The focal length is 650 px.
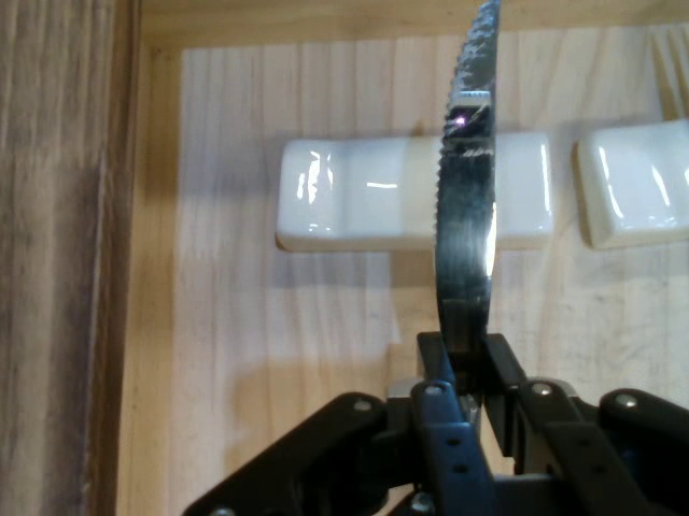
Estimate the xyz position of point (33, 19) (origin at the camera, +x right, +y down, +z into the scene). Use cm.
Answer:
(-8.4, -6.4, 17.6)

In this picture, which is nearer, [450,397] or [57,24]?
[450,397]

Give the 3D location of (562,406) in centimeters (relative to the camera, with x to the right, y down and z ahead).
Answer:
(4.3, 3.0, 13.0)

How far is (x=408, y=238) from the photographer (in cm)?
24.5

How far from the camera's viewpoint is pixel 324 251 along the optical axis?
260 mm

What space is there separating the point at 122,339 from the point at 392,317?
0.382 ft

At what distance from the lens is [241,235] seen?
27.4 cm

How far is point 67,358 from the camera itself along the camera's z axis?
16.2cm

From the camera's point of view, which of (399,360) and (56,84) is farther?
(399,360)

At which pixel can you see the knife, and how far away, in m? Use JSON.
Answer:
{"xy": [466, 204], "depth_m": 0.164}

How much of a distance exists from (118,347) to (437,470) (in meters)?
0.102

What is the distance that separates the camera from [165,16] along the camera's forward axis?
0.262 metres

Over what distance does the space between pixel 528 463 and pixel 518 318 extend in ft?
0.430

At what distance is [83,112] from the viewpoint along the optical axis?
0.171 metres

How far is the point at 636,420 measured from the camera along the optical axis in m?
0.128

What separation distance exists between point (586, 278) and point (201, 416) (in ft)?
0.529

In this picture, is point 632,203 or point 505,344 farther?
point 632,203

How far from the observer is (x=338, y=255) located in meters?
0.267
